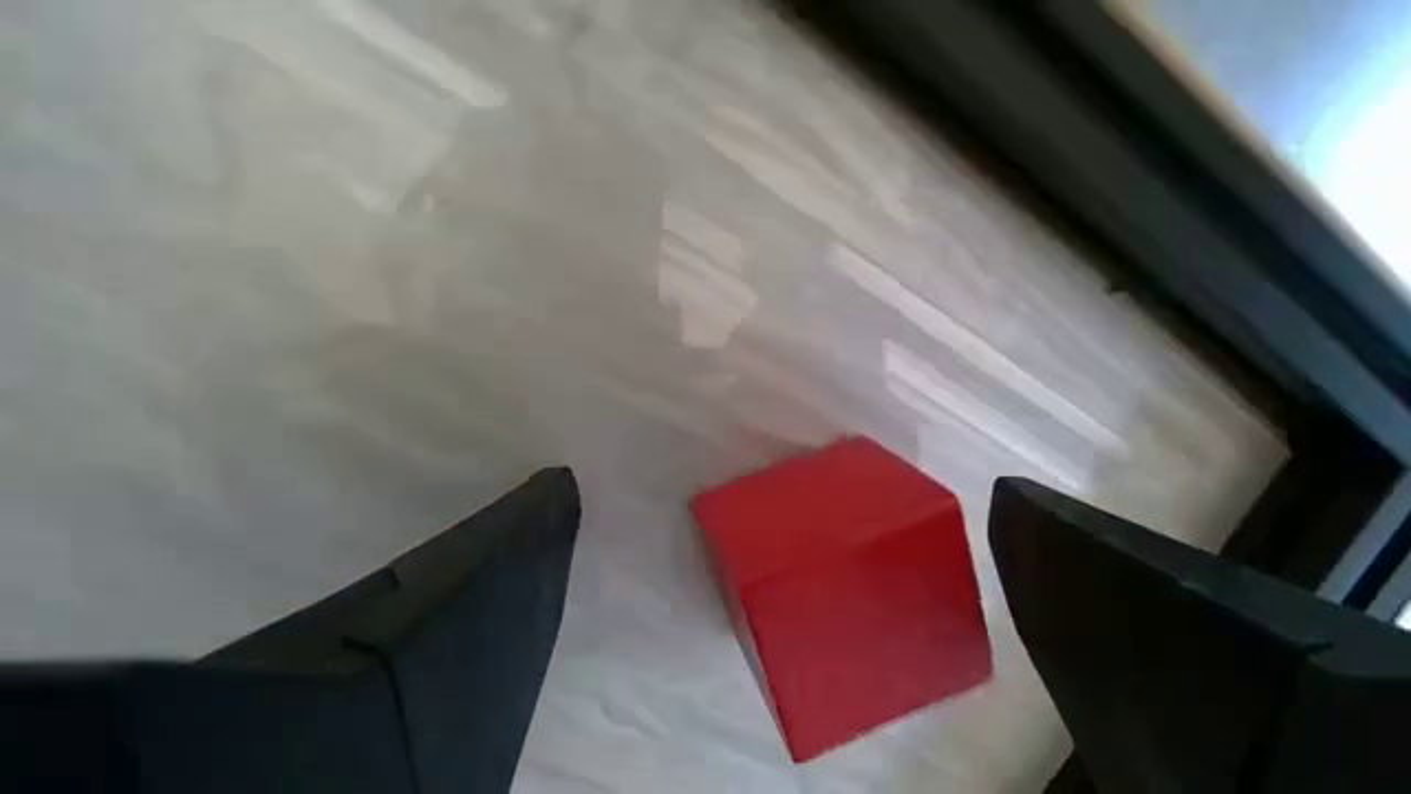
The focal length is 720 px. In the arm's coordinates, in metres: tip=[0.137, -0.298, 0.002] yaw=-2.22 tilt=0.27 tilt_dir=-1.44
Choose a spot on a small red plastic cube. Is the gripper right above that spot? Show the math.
Small red plastic cube: pixel (849, 589)
Where the gripper would land: (776, 520)
Offset right in the image ≈ 0.002 m
Offset up in the image ≈ -0.001 m
Image right, in the arm's axes = (cos(yaw), sin(yaw)) = (cos(-2.22), sin(-2.22)) = (-0.605, -0.797)
Image up, in the arm's axes = (-sin(yaw), cos(yaw)) = (0.797, -0.605)
Move = offset right × image right + offset up × image up = 0.002 × (-0.605, -0.797) + (-0.001) × (0.797, -0.605) = (-0.002, -0.001) m
Target = tip + move = (0.137, -0.298) + (-0.002, -0.001) = (0.135, -0.299) m
Distance to move = √((-0.002)² + (-0.001)²) = 0.002 m
Lined up (within 0.02 m)? 0.002 < 0.02, so yes
